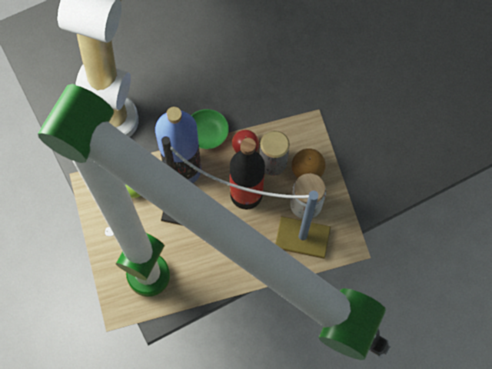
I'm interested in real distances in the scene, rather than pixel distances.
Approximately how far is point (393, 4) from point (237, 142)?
1.879 ft

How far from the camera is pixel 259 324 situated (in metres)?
2.624

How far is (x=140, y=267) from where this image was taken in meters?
1.713

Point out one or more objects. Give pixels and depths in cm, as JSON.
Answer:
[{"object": "can", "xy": [274, 152], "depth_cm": 190.1}, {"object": "bottle", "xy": [181, 141], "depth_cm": 177.1}]

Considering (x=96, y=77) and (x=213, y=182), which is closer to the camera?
(x=96, y=77)

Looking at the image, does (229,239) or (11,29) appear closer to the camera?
(229,239)

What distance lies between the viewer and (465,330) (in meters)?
2.624

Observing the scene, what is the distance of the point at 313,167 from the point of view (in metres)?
1.947

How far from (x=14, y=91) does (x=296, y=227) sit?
1.361 metres

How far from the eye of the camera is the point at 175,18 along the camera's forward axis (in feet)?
7.086

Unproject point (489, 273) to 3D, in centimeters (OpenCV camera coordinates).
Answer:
(77.0, 28.1, 268.8)

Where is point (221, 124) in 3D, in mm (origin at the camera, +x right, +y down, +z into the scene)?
(-58, -145, 2045)

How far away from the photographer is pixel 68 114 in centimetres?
112.5

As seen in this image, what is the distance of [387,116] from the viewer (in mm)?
2072

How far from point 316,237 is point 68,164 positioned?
0.612 m

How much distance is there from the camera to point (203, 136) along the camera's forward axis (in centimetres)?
204.1

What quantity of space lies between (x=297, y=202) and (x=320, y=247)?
0.409ft

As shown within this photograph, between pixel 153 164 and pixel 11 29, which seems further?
pixel 11 29
